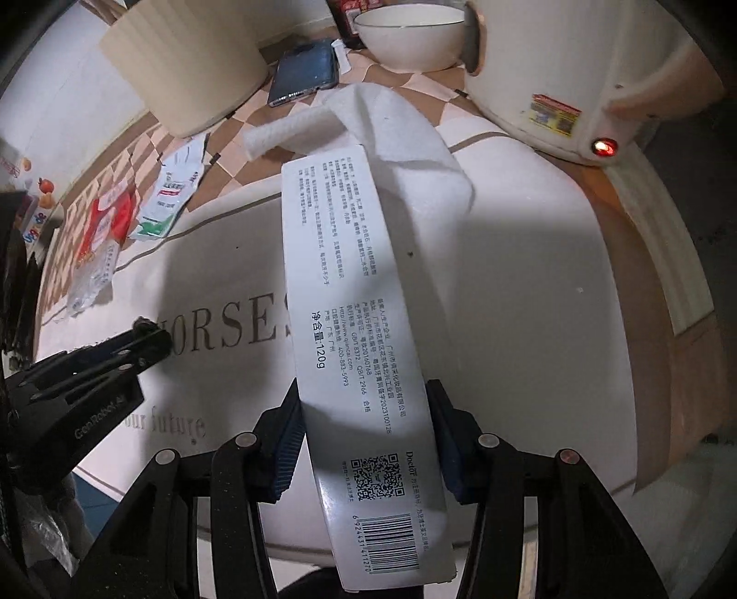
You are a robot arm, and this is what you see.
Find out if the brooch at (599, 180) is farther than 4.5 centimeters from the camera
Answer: I'd need a view that shows the brooch, and this one doesn't.
What's the range from the camera to the spot at pixel (139, 448)?
Answer: 14.6 centimeters
From the camera, how far is the spot at pixel (371, 147)?
Answer: 15.0 centimeters
